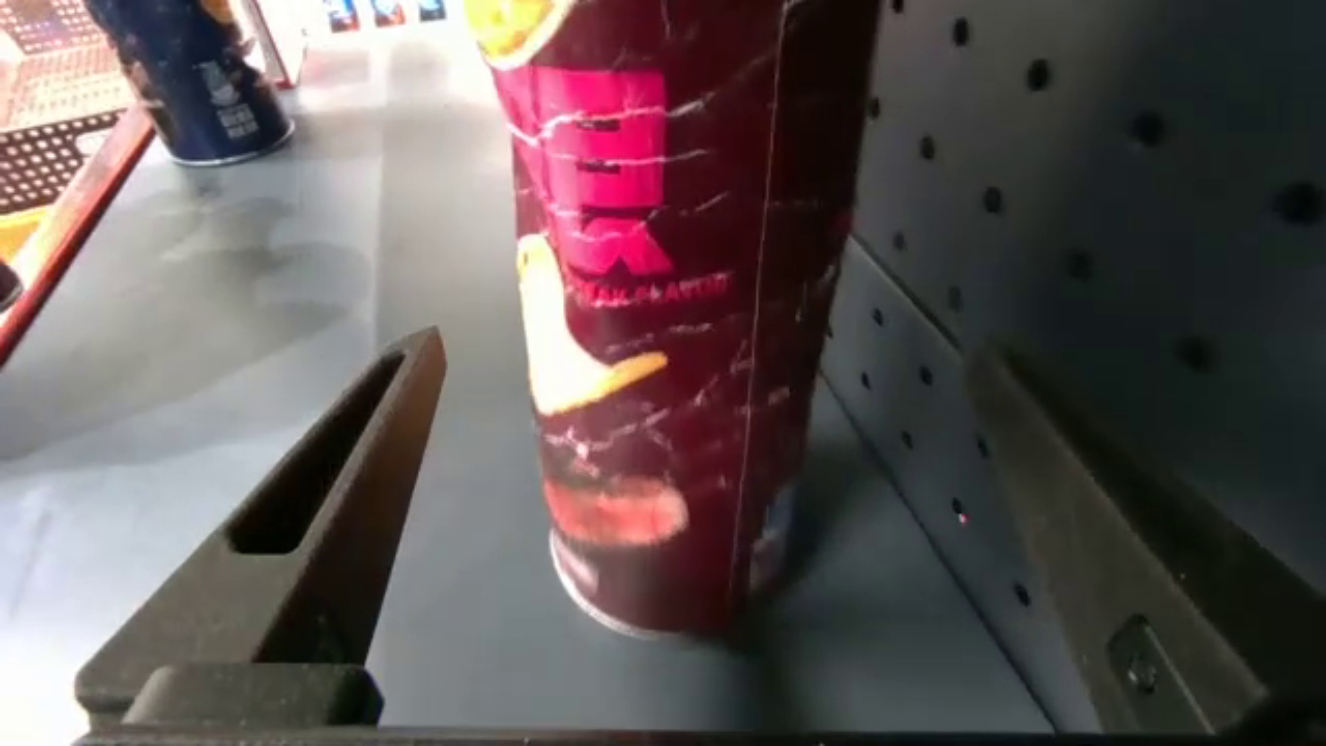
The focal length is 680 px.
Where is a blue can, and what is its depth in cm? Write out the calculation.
Pixel: (177, 38)
Opposite edges: (139, 96), (243, 40)
Apparent size = √((243 − 139)² + (96 − 40)²) = 118 px
Real size ≈ 6.0 cm
Depth = focal length × real size / apparent size = 680 × 6.0 / 118 = 34.6 cm
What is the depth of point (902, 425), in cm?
19.7
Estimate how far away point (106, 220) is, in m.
0.34
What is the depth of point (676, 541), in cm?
14.3
